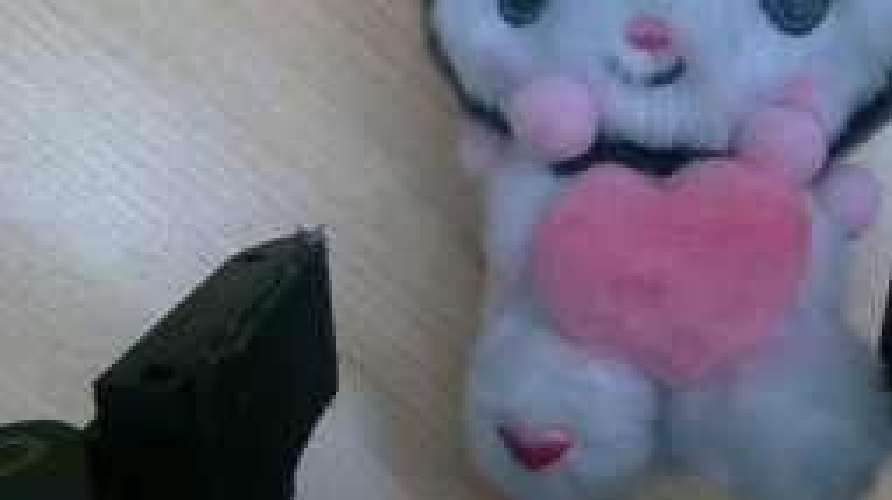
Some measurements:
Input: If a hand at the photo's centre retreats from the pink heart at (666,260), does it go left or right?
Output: Left
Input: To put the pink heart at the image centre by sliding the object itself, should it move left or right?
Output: Left
